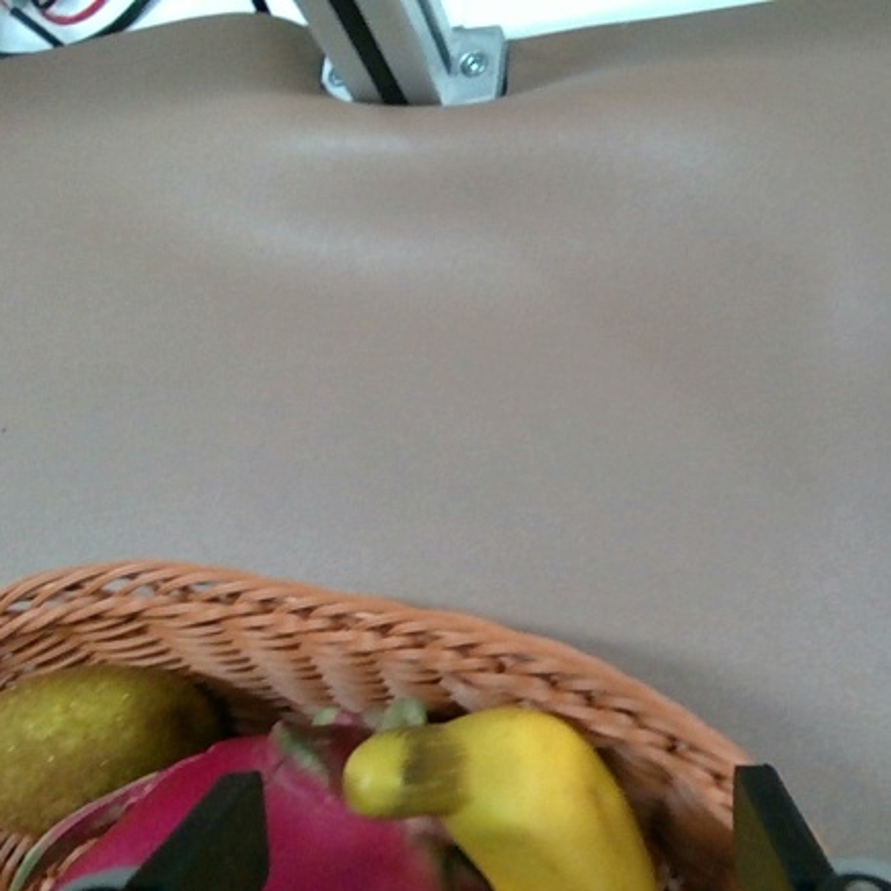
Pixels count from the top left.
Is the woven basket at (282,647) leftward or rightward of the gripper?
left
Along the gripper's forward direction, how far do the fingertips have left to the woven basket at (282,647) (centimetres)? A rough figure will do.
around 8cm
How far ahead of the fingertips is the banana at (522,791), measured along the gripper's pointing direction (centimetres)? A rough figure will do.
around 2cm
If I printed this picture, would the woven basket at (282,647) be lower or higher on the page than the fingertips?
higher
